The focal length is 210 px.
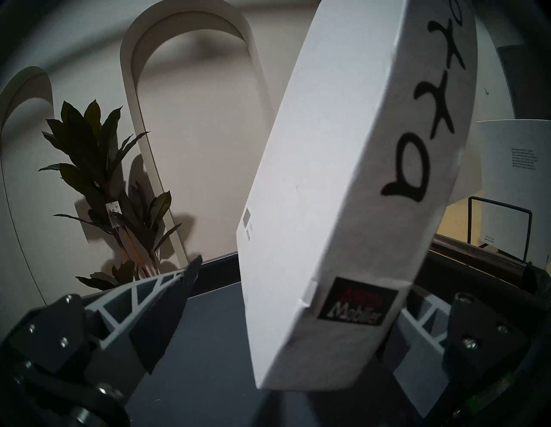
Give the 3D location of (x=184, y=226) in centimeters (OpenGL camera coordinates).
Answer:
(-58.5, -10.1, -140.9)

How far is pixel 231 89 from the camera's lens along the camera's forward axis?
1323 millimetres

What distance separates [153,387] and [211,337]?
90 mm

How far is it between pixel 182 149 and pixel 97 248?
806 millimetres

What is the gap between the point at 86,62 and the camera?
0.93 meters

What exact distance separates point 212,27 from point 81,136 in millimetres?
1111

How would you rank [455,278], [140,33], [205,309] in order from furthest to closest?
[140,33], [205,309], [455,278]

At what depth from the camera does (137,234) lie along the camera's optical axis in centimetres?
103.8

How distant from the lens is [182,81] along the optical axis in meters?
1.25

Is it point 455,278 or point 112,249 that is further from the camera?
point 112,249

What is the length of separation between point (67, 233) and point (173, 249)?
2.612ft

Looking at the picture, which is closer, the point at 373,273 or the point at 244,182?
the point at 373,273

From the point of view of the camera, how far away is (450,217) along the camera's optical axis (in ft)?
1.72

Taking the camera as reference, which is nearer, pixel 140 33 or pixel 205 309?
pixel 205 309

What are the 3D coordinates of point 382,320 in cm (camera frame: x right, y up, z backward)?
(3.9, -3.8, -6.7)

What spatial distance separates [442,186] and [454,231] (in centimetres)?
56.4

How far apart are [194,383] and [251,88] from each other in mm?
1535

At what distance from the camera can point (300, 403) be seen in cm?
15.1

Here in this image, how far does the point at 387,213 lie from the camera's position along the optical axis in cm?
6.0

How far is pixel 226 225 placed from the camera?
1468 mm

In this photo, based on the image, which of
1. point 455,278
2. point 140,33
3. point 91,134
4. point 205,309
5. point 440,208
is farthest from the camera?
point 140,33

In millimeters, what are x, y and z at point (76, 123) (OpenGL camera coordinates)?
(-828, 379, -734)

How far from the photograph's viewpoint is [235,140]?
4.538 ft
